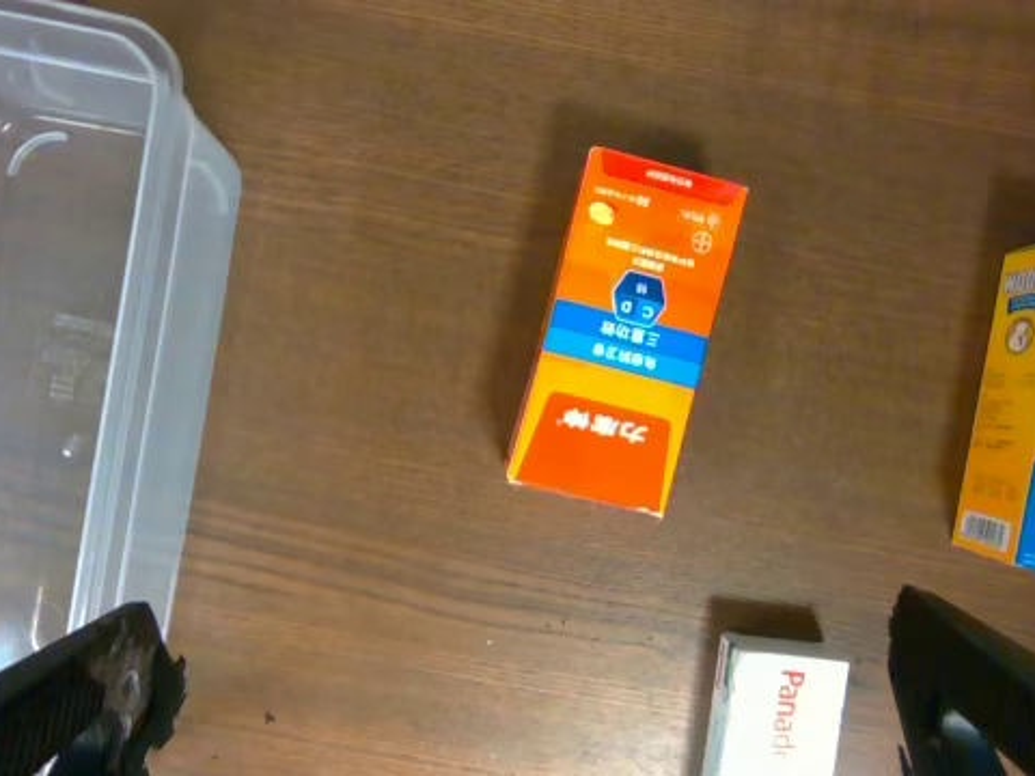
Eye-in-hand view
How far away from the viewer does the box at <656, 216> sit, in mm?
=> 292 mm.
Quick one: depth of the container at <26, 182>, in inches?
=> The depth is 12.8 in.
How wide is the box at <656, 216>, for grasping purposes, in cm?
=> 6.6 cm wide.
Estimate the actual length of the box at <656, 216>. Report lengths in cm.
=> Looks like 14.2 cm.
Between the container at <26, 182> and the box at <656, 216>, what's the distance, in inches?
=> Straight line: 11.4 in.
